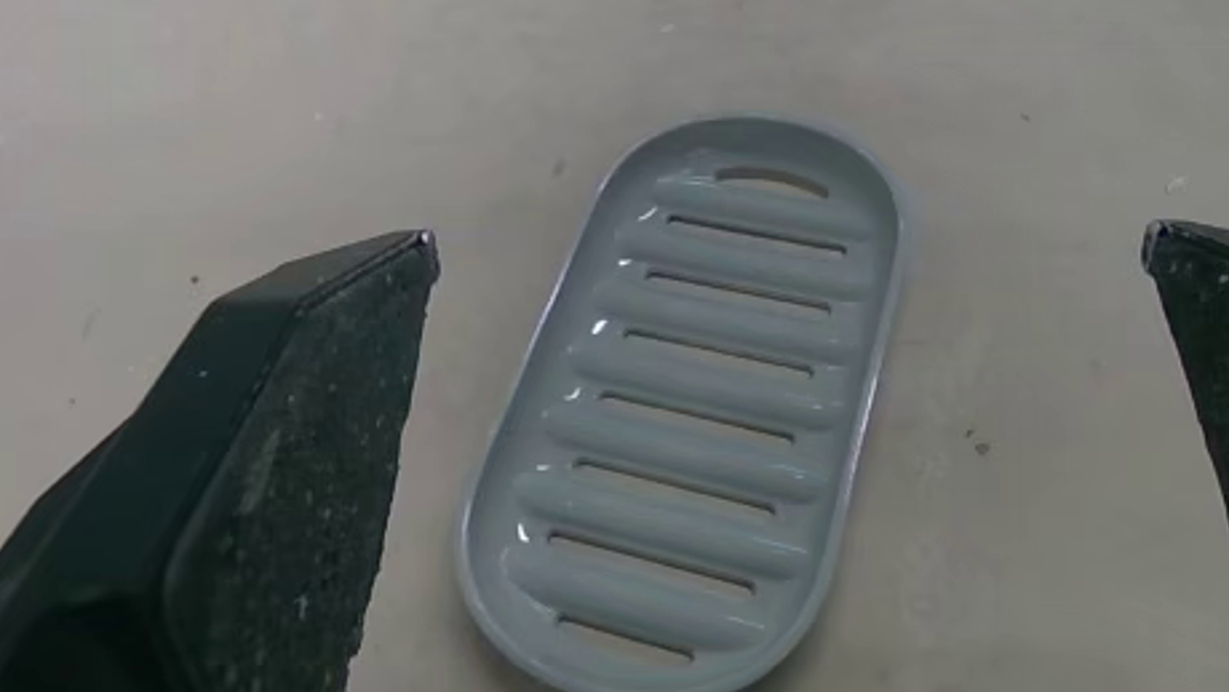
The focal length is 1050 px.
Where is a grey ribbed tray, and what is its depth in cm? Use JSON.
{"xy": [650, 527], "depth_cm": 15.6}
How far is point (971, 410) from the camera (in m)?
0.166
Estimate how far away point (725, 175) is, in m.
0.198
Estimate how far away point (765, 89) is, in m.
0.208
